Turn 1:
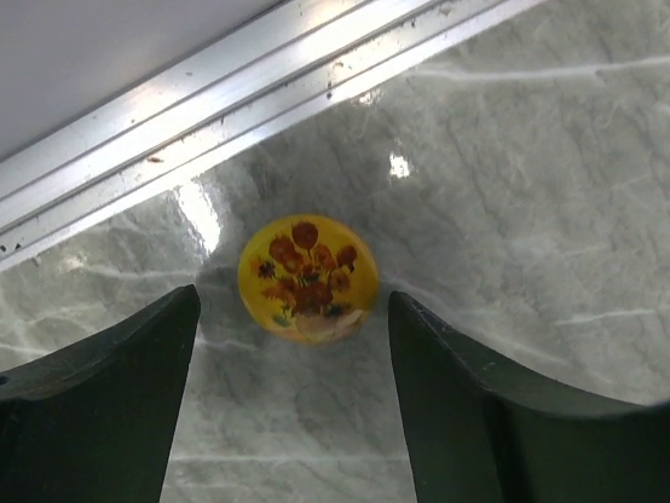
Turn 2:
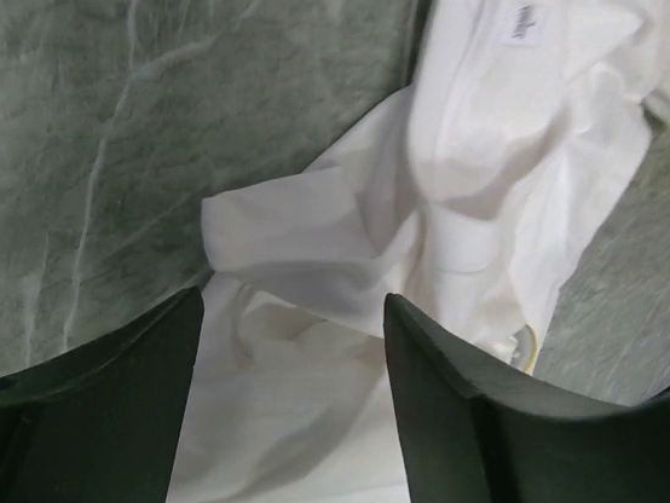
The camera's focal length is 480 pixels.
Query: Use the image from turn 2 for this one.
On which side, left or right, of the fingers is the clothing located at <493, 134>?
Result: right
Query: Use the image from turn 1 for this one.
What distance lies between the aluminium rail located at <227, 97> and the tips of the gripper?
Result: 66 mm
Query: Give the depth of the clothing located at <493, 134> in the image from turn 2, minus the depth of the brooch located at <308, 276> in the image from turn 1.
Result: 55 mm
